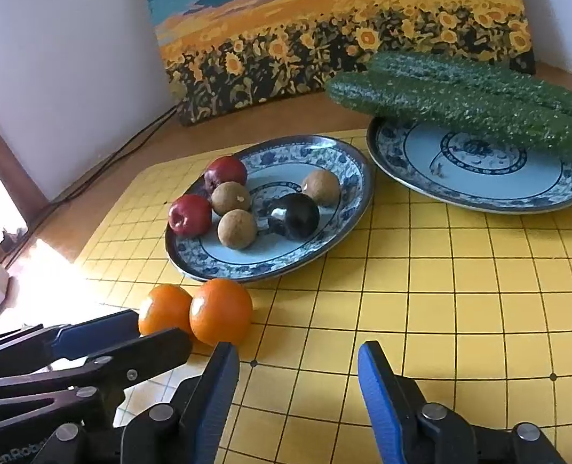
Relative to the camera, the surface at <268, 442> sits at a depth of 12.0 centimeters.
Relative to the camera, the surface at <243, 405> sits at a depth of 13.6 centimeters.
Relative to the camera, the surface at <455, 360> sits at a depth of 12.0 centimeters.
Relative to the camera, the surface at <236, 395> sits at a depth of 14.1 centimeters.
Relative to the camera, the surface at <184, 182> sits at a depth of 31.1 centimeters.
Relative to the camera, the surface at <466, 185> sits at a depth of 18.3 centimeters.
